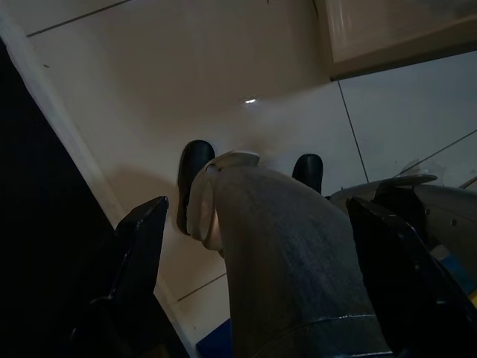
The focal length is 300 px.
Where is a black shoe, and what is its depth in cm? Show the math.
Location: (197, 153)
Edge pixels: (176, 221), (203, 141)
Size in pixels = √((203 − 176)² + (221 − 141)²) = 84 px
Real size ≈ 17.0 cm
Distance from the camera = focal length × real size / size in pixels = 300 × 17.0 / 84 = 60.7 cm
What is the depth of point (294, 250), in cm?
12.7
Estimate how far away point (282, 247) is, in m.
0.130
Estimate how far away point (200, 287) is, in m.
0.661
